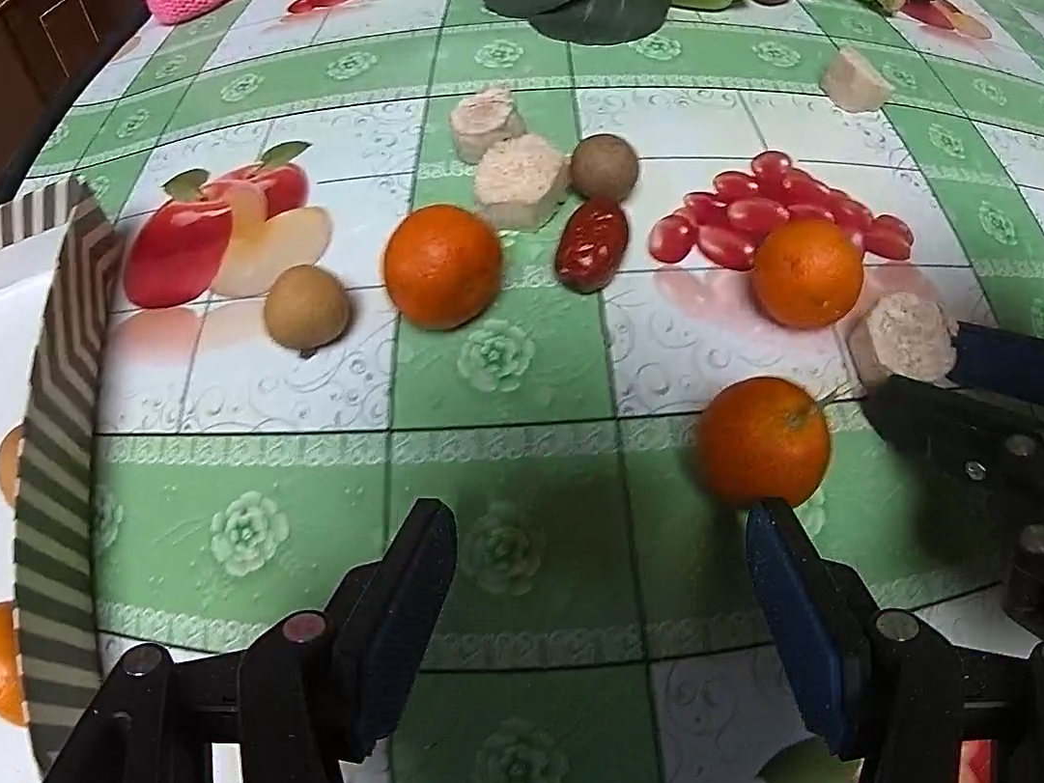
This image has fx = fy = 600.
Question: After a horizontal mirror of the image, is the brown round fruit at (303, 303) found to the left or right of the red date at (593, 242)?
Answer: Right

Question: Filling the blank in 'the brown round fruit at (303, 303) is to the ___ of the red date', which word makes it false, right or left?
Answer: Right

